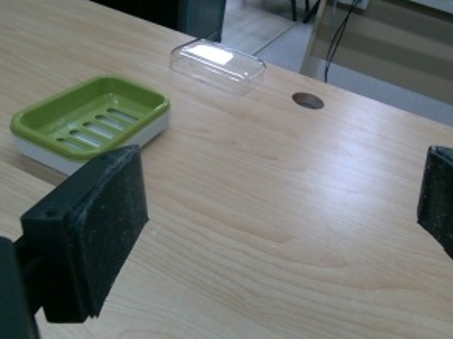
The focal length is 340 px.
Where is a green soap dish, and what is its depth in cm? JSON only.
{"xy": [109, 114], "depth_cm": 36.3}
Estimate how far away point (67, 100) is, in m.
0.34
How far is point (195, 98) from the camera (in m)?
0.45
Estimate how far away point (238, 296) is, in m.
0.24
